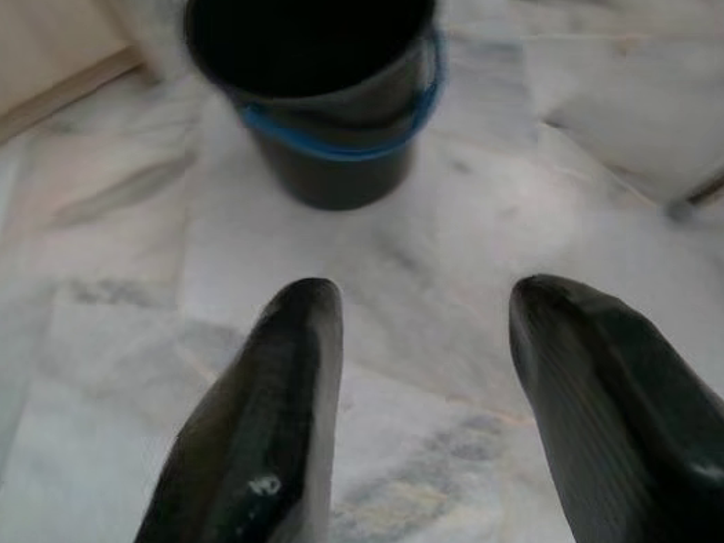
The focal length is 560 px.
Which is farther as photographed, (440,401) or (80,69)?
(80,69)

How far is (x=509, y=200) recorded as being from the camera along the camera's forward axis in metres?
0.83

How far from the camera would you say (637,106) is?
85.8cm

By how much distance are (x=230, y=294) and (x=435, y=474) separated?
375mm

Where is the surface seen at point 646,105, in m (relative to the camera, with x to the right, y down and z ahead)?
(0.434, -0.254, 0.858)

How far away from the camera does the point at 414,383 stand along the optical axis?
0.72 meters

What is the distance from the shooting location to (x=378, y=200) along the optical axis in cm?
84.2

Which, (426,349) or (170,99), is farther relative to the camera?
(170,99)

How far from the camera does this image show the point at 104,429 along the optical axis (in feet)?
2.46

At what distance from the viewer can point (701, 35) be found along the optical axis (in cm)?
88.6

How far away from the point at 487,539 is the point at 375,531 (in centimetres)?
12.9

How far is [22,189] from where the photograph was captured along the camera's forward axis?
0.92 metres

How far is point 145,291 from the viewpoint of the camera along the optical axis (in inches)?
32.49

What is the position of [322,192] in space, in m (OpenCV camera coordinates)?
(-0.056, -0.111, 0.783)

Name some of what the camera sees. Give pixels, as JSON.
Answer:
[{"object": "bucket", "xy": [322, 76]}]

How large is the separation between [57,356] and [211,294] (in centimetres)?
23.9

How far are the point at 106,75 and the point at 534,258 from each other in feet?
2.44
